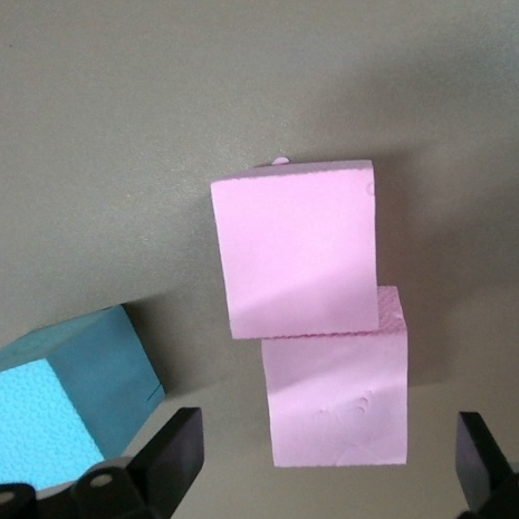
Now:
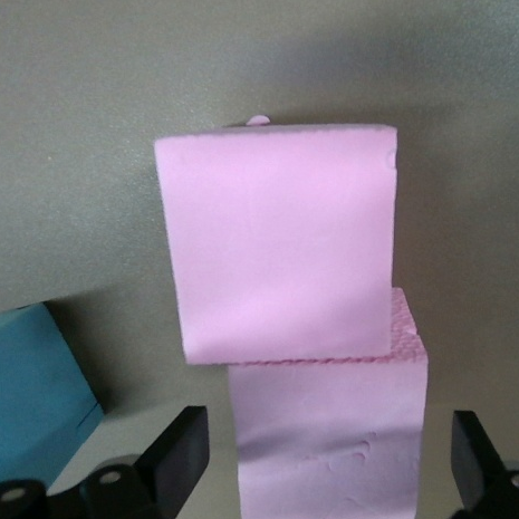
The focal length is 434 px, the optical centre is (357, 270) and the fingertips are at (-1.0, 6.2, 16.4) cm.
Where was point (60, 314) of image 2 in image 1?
[133, 313]
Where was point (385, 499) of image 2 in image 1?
[382, 446]
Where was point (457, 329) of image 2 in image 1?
[443, 318]
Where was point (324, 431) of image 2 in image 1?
[333, 389]
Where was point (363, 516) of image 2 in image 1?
[366, 460]
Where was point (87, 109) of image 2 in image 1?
[156, 159]
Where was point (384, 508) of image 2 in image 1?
[381, 453]
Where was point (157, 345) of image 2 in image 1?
[206, 337]
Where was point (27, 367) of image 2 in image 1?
[108, 356]
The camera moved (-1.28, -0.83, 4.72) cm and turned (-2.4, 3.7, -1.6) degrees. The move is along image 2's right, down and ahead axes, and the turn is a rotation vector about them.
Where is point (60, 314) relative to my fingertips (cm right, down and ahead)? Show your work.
In image 1: (133, 313)
Lens distortion: small
Corrected for the turn = (133, 313) rotated by (2.4, -3.7, 1.6) degrees = (96, 289)
Parallax in x = 96 - 60 = 36 px
Pixels from centre = 96 - 357 = -261 px
Depth = (focal length · move right - pixels from centre · move ahead) / parallax = (434 · (-1.28) - (-261) · 4.72) / 36 = (-555.52 - (-1231.92)) / 36 = 676.4 / 36 = 18.8 cm
Right of the camera = (x - centre x) · depth / focal length = (60 - 357) · 18.8 / 434 = -12.9 cm
Down from the camera = (y - centre y) · depth / focal length = (314 - 270) · 18.8 / 434 = 1.9 cm
Offset = (right, down, depth) - fingertips = (-12.9, 1.9, 18.8) - (-1.0, 6.2, 16.4) = (-11.9, -4.3, 2.4) cm
Would the fingertips close on that exact spot? no
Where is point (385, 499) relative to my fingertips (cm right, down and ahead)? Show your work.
In image 1: (382, 446)
Lens distortion: small
Corrected for the turn = (382, 446) rotated by (2.4, -3.7, 1.6) degrees = (349, 425)
Parallax in y = 425 - 499 = -74 px
Pixels from centre = 425 - 270 = 155 px
Depth = (focal length · move down - pixels from centre · move ahead) / parallax = (434 · (-0.83) - 155 · 4.72) / (-74) = (-360.22 - 731.6) / (-74) = -1091.82 / (-74) = 14.8 cm
Right of the camera = (x - centre x) · depth / focal length = (385 - 357) · 14.8 / 434 = 1.0 cm
Down from the camera = (y - centre y) · depth / focal length = (499 - 270) · 14.8 / 434 = 7.8 cm
Offset = (right, down, depth) - fingertips = (1.0, 7.8, 14.8) - (-1.0, 6.2, 16.4) = (2.0, 1.6, -1.6) cm
Would the fingertips close on that exact spot? maybe
